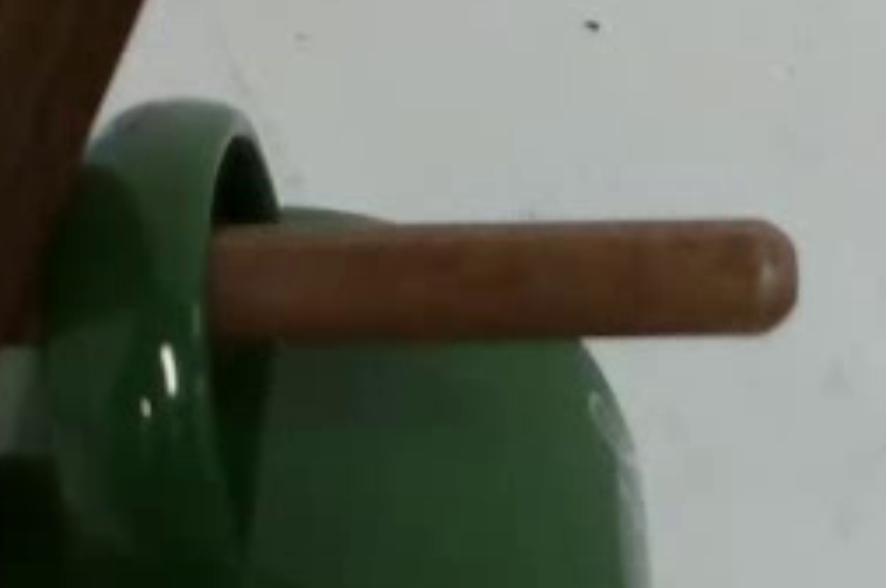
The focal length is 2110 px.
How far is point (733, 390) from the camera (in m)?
0.39
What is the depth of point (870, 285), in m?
0.43
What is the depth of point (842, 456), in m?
0.40
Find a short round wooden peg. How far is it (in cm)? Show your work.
Pixel: (506, 281)
Edges: (211, 281), (796, 281)
Apparent size = 796 - 211 = 585 px
Real size ≈ 4.4 cm
Distance = focal length · real size / apparent size = 2110 · 4.4 / 585 = 15.9 cm
